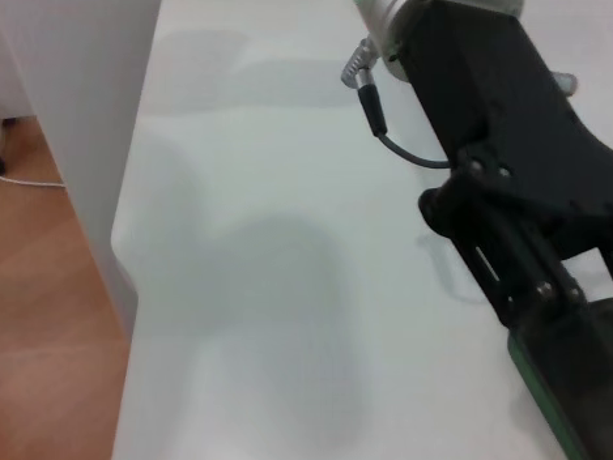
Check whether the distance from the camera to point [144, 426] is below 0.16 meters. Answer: No.
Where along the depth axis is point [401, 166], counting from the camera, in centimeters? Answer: 52.4 centimeters.
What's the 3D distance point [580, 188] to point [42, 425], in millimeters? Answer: 1078 millimeters.
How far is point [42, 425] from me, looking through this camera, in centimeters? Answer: 119.3 centimeters.
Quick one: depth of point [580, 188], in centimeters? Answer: 28.9 centimeters.
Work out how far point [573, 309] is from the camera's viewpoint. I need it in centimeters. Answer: 26.7 centimeters.
